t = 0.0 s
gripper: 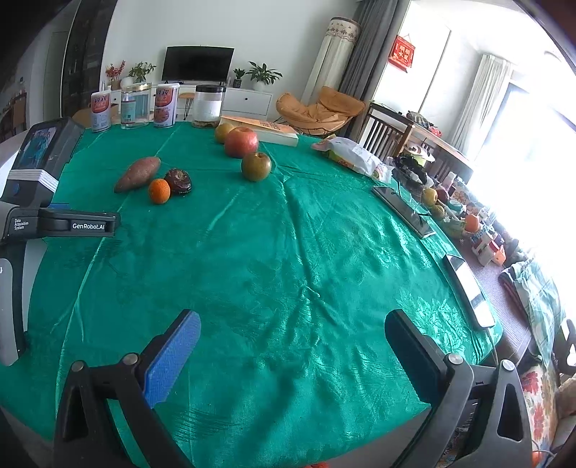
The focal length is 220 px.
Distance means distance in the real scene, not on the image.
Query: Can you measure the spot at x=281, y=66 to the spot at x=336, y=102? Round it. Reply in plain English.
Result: About 3 feet apart.
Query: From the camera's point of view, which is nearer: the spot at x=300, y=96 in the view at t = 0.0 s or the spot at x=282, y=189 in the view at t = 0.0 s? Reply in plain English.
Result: It's the spot at x=282, y=189 in the view at t = 0.0 s.
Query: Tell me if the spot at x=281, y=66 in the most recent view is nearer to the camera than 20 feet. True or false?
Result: true
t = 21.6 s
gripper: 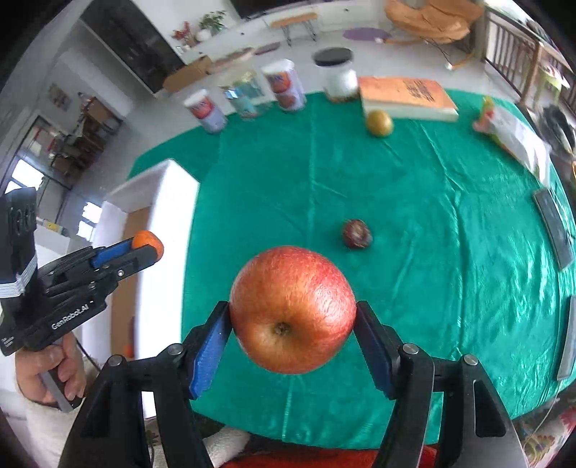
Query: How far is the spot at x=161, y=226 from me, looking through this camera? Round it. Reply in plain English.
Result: Roughly 1 foot from the viewpoint.
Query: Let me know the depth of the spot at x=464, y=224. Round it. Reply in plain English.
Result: Approximately 1 foot.
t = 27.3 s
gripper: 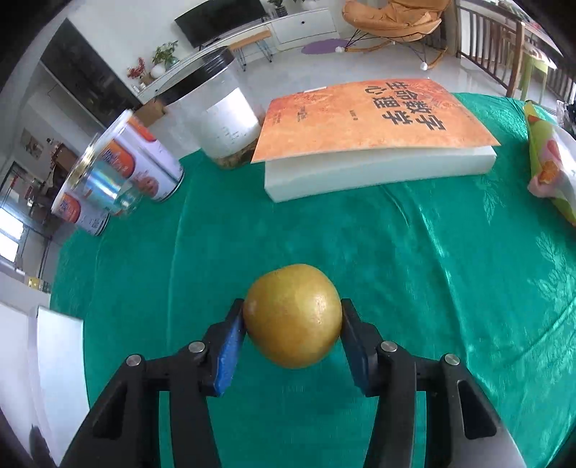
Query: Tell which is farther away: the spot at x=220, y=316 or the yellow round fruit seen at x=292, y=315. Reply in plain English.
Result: The spot at x=220, y=316 is further away.
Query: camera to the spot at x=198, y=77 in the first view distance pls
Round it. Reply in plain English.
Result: Roughly 6 feet.
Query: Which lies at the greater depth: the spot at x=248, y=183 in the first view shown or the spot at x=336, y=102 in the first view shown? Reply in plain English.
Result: It's the spot at x=336, y=102 in the first view shown.
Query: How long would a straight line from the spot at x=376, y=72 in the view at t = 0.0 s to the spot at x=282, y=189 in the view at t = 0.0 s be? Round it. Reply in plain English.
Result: 8 feet or so.
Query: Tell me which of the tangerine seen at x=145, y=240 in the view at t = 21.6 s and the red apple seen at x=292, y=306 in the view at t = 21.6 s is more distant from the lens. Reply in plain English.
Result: The tangerine.
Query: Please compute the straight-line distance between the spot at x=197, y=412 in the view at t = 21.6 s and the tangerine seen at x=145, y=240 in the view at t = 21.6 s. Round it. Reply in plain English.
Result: I'd say 1 foot.
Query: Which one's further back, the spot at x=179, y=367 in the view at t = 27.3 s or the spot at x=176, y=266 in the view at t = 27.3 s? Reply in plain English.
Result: The spot at x=176, y=266 in the view at t = 27.3 s.
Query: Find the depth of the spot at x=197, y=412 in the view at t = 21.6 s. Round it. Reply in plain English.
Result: About 1 foot.
